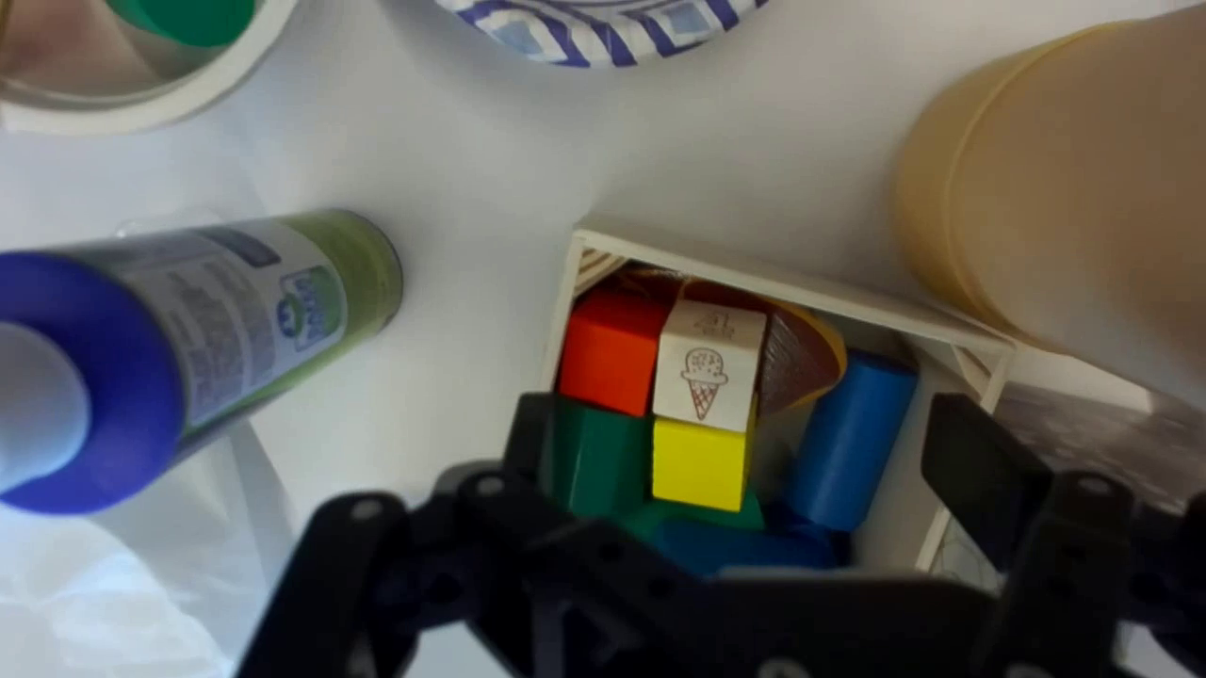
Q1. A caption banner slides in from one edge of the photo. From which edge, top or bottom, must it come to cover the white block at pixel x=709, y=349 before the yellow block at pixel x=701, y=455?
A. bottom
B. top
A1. B. top

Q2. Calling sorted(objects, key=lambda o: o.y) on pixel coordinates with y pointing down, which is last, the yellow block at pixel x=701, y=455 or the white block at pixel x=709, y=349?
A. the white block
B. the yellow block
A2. B. the yellow block

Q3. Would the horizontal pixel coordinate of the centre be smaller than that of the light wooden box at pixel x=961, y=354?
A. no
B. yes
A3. B. yes

